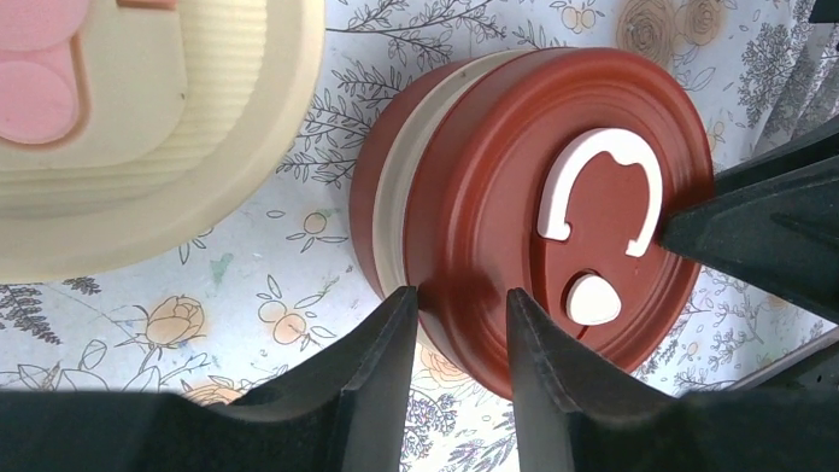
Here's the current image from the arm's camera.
### teleop check: sideways distance from claw to the cream-lidded bowl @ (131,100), in meters? Roughly is fine.
left: 0.07

